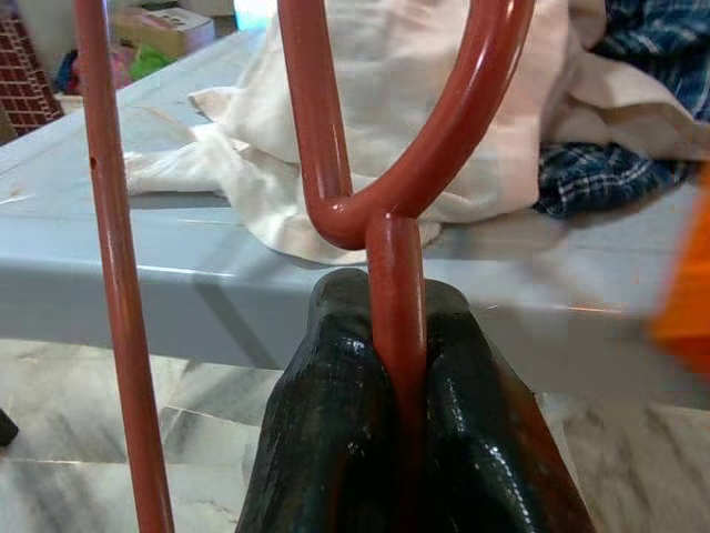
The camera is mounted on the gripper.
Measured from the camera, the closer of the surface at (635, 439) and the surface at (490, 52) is the surface at (490, 52).
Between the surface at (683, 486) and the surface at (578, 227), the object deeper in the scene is the surface at (683, 486).
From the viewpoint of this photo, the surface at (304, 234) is 160 mm away.
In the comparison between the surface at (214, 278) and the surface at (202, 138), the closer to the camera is the surface at (214, 278).
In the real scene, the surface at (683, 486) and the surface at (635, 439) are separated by 105 mm, point to point.
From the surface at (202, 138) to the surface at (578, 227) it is 160 mm.
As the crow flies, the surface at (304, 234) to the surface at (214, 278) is 34 mm.
